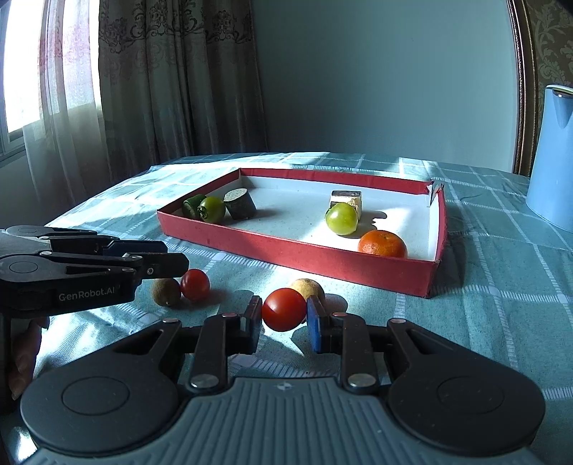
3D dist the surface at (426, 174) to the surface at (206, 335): 514 mm
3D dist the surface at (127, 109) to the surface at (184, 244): 901 mm
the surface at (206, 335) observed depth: 78 mm
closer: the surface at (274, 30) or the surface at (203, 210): the surface at (203, 210)
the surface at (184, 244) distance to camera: 300 mm
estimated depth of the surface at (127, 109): 842 mm
